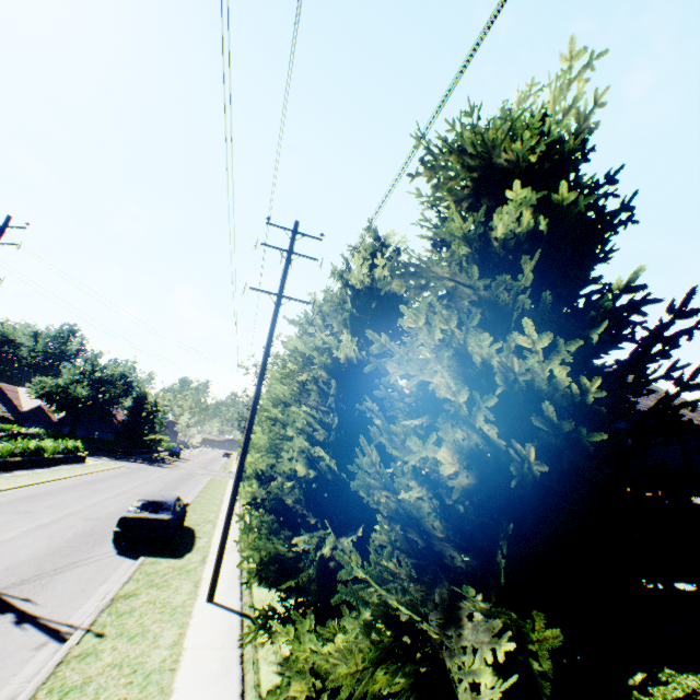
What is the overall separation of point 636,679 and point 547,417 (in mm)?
9100

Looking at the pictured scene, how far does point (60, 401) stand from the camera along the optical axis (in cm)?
5075

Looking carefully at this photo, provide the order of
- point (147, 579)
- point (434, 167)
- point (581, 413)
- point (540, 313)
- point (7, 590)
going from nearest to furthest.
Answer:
point (581, 413), point (540, 313), point (434, 167), point (7, 590), point (147, 579)

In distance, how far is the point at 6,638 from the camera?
6.64 meters

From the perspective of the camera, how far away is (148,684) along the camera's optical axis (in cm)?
586

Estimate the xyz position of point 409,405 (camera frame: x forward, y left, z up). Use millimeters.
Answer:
(3951, -673, -624)

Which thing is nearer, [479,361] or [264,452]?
[479,361]

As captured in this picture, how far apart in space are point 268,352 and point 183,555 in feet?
26.2

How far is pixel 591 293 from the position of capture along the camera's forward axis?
3555 millimetres

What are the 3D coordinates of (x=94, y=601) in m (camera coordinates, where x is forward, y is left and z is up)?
(8.53, 6.23, -6.12)

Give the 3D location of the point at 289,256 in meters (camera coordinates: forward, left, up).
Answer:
(12.23, 2.12, 3.27)

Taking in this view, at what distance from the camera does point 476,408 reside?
254 cm

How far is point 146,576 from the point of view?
10.1 m

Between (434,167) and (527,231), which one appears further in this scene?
(434,167)

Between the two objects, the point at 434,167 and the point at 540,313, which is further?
the point at 434,167

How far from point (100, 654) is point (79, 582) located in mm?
4023

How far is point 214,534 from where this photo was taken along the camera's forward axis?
1580cm

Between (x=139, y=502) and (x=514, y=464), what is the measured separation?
1510 cm

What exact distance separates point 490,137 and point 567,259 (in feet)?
5.53

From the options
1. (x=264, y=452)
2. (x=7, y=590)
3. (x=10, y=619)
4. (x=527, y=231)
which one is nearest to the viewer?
(x=527, y=231)

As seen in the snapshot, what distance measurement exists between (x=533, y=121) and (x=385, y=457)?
7.14 metres

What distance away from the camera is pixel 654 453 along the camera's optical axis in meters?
16.7

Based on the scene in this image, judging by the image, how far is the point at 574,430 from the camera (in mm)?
2662
